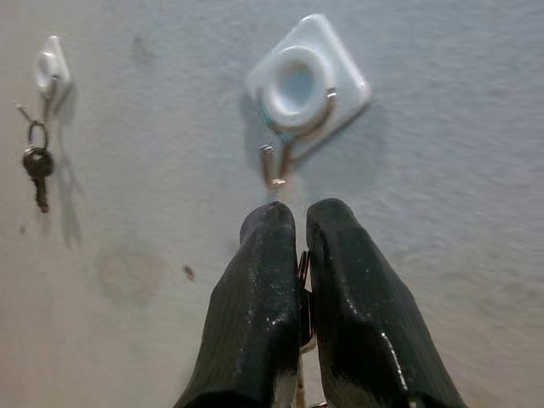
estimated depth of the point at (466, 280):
105 mm
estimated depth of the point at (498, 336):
102 mm
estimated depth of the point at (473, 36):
95 mm
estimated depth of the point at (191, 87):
169 mm
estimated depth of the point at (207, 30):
158 mm
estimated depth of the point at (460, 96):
99 mm
